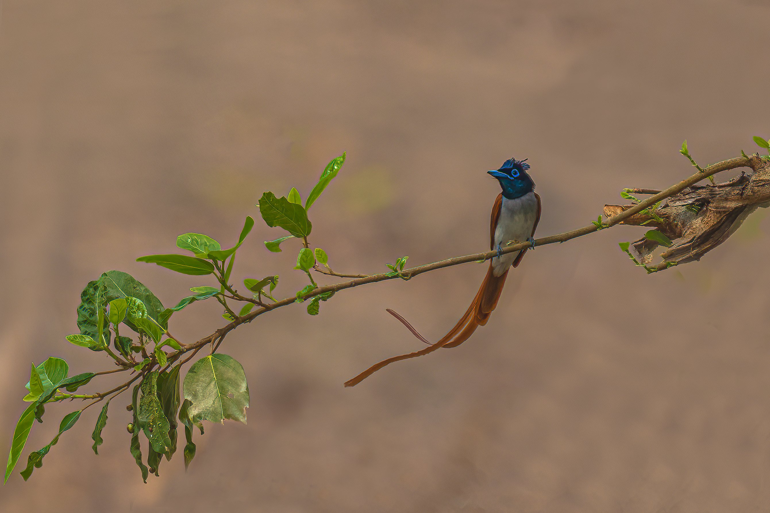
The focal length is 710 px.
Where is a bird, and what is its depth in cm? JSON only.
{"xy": [502, 233], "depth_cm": 66.1}
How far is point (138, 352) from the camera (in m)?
0.539
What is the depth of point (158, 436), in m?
0.510
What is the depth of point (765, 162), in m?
0.539
